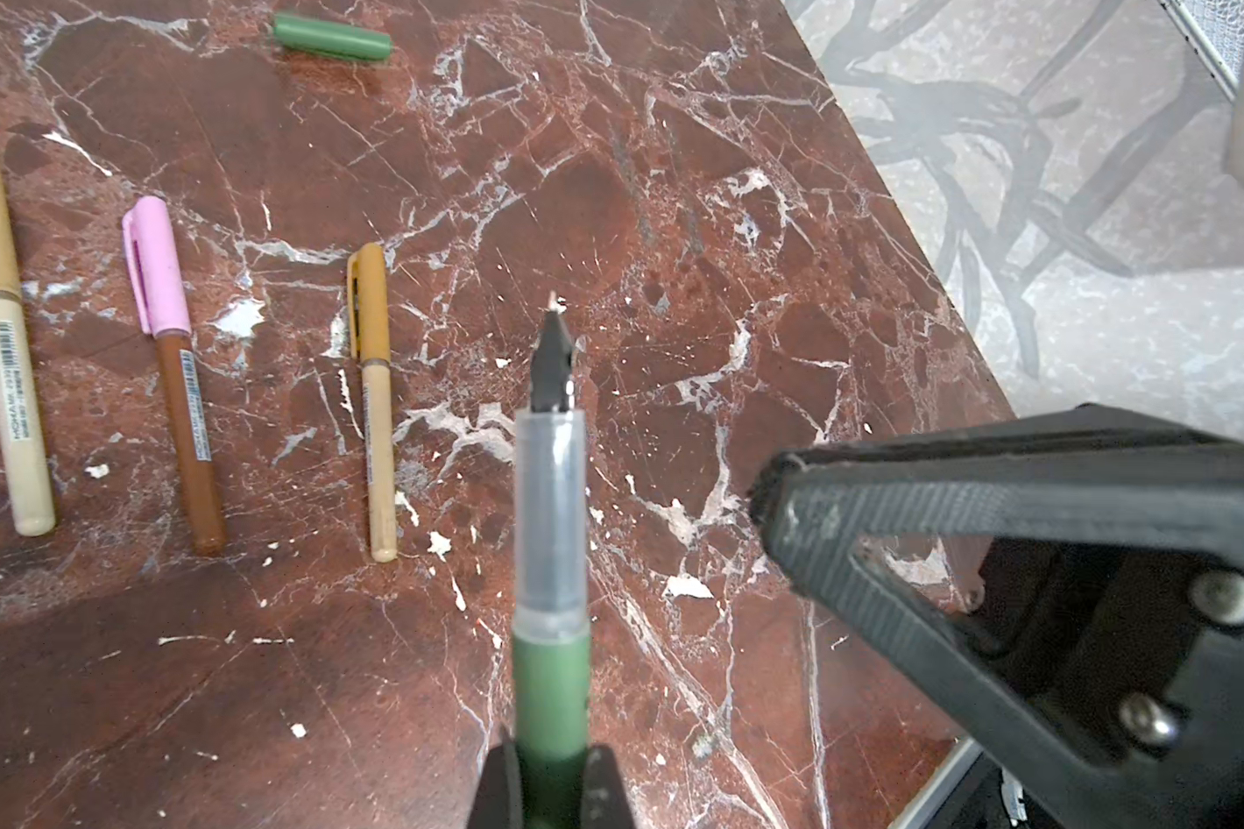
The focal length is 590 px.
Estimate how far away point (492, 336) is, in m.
0.307
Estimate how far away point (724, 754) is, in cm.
28.5
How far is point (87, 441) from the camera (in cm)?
21.6
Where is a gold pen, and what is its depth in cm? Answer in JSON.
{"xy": [368, 274], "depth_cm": 27.5}
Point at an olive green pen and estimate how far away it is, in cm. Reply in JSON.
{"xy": [549, 620], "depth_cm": 8.4}
